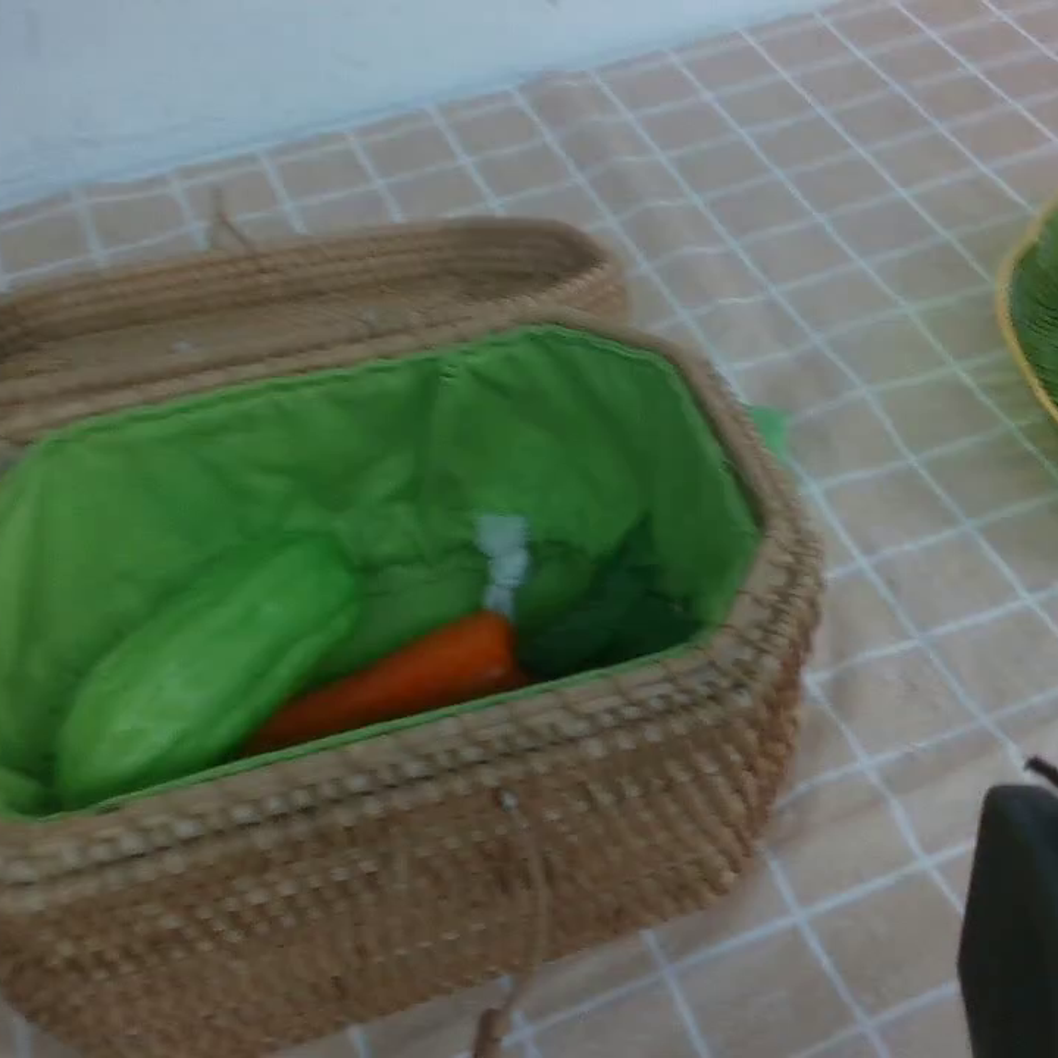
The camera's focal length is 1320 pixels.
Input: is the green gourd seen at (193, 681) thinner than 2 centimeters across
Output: No.
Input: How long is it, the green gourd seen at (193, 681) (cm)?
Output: 12.3
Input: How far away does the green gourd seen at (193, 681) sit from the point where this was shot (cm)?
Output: 40.6
